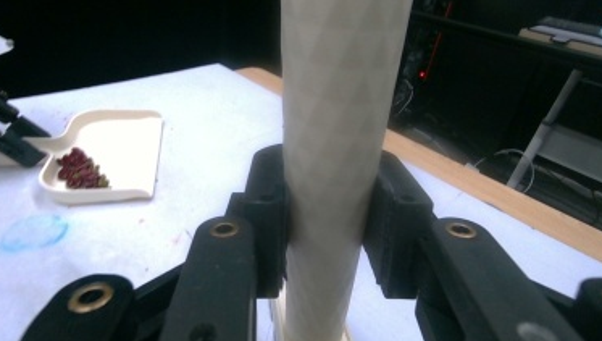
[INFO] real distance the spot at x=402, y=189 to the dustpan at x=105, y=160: 16in
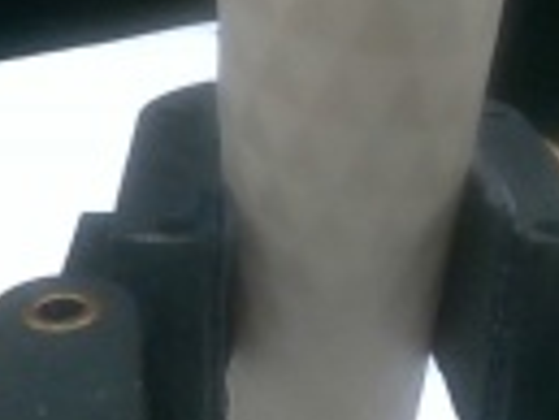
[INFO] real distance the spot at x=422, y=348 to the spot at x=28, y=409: 2in
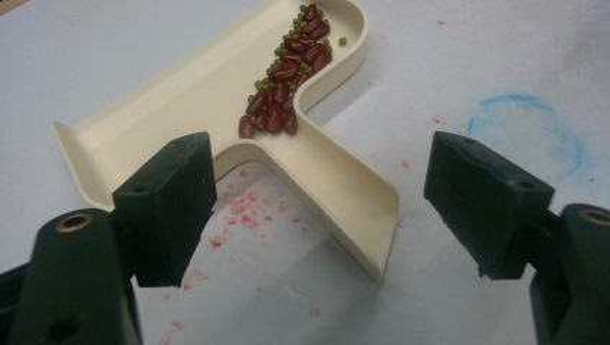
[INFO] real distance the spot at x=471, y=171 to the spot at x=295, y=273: 3in
